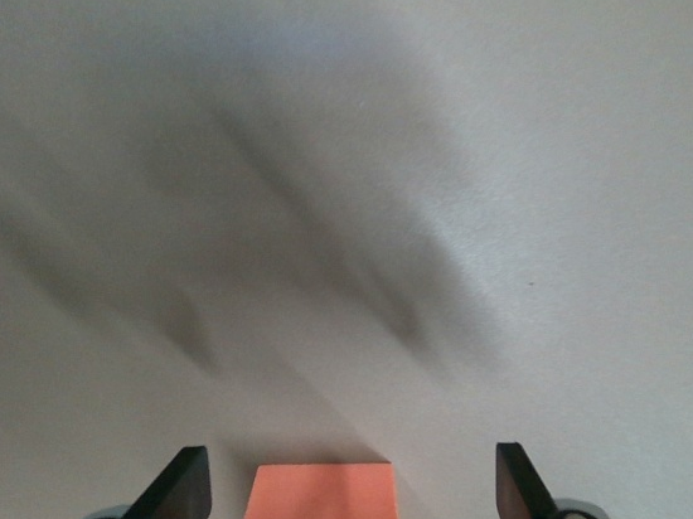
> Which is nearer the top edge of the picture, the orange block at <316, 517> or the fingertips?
The fingertips are nearer the top of the picture than the orange block at <316, 517>.
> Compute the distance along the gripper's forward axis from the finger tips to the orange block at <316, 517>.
Around 0.023 meters to go.
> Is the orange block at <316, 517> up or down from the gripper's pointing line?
It's down.
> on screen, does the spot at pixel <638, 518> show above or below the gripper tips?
In the camera image, the spot at pixel <638, 518> is below the gripper tips.
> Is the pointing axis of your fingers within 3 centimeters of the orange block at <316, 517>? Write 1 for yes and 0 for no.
0
